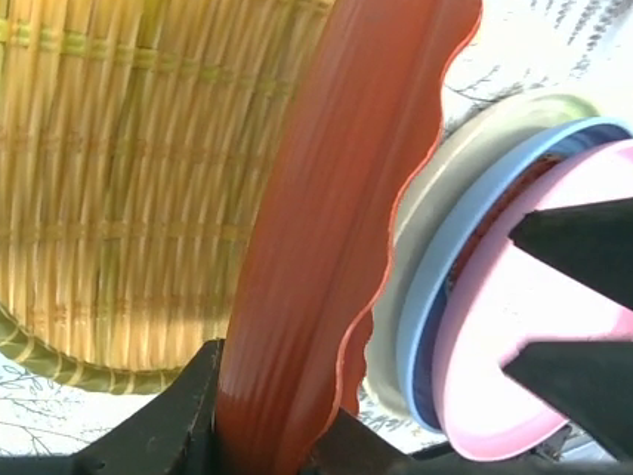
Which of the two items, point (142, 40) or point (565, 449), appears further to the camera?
point (565, 449)

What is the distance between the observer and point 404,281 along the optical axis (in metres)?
0.294

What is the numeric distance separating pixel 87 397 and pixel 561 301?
0.288 metres

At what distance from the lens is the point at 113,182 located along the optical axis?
0.588ft

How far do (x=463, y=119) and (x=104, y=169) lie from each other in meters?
0.185

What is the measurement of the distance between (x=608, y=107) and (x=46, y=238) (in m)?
0.344

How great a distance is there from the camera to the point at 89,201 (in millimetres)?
175

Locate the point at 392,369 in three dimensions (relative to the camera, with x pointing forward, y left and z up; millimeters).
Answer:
(314, -41, -71)

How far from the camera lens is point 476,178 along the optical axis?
0.292 metres

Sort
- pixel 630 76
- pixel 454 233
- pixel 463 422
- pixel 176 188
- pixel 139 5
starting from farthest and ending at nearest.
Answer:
pixel 630 76, pixel 463 422, pixel 454 233, pixel 176 188, pixel 139 5

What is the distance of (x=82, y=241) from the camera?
177 millimetres

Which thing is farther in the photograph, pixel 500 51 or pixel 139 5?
pixel 500 51

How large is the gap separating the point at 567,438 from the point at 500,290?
41.5 centimetres

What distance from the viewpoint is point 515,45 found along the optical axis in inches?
11.69

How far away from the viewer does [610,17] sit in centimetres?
33.8

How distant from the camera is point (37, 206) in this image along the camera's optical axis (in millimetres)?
163

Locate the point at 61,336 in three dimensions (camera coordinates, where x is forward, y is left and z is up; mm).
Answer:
(180, 83, -32)

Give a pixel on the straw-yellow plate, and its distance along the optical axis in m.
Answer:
(76,150), 0.167 m
